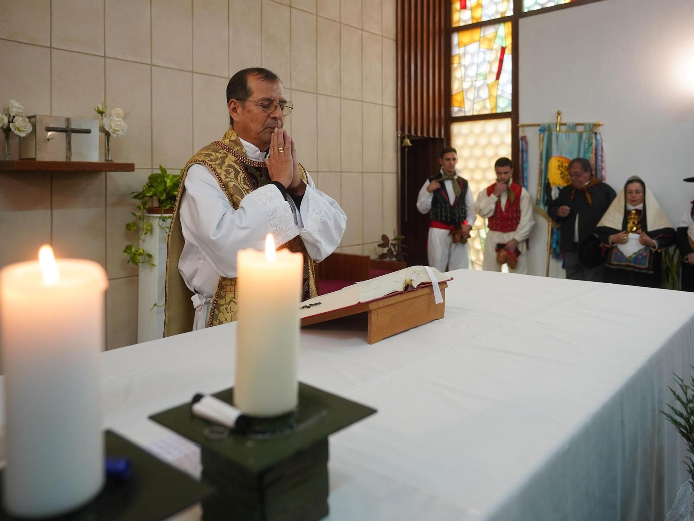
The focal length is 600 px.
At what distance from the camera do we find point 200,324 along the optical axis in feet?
7.63

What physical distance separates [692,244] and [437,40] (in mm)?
3688

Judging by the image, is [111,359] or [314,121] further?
[314,121]

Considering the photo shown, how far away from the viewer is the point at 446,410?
1.04 meters

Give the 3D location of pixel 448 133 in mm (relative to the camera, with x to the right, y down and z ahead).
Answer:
(1245, -1557, 7387)

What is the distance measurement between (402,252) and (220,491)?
6603 millimetres

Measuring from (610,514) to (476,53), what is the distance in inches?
267

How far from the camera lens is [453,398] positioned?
3.59 ft

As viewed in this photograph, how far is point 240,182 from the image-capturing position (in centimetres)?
230

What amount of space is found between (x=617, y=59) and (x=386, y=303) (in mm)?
5775

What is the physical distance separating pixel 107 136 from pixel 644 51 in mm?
5123

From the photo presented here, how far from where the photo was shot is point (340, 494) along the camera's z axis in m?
0.76

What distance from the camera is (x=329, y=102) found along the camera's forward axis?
19.6 ft

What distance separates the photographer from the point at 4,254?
368 centimetres

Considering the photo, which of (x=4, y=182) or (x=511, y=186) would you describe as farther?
(x=511, y=186)

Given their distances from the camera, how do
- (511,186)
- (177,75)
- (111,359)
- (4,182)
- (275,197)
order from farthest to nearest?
1. (511,186)
2. (177,75)
3. (4,182)
4. (275,197)
5. (111,359)

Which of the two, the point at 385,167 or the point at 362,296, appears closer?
the point at 362,296

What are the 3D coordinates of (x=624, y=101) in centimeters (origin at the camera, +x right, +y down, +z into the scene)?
(282, -162, 613)

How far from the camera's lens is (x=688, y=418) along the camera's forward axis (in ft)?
4.12

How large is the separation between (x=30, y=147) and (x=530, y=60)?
525 centimetres

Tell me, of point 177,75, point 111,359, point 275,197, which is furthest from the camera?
point 177,75

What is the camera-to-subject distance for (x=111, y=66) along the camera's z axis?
13.6ft

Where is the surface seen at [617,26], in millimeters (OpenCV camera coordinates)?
(2751, -2375, 6131)
